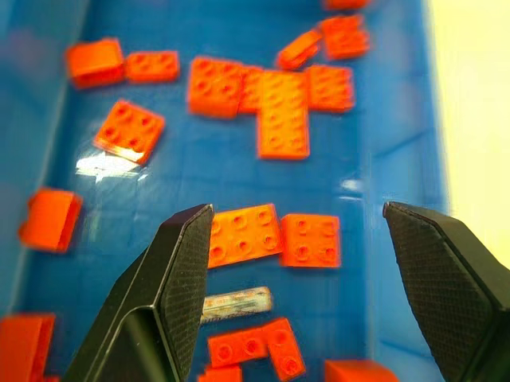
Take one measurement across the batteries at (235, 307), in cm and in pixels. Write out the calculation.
True size ≈ 1.3 cm
Edge pixels: (232, 292), (237, 316)
Size in pixels = √((237 − 232)² + (316 − 292)²) = 25 px
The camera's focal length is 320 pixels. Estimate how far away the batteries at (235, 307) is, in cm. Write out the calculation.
Depth = focal length × true size / size in pixels = 320 × 1.3 / 25 = 16.6 cm
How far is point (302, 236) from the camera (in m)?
0.184
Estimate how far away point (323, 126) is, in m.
0.216
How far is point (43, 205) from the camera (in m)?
0.161
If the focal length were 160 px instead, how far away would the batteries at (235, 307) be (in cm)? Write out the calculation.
Depth = focal length × true size / size in pixels = 160 × 1.3 / 25 = 8.3 cm
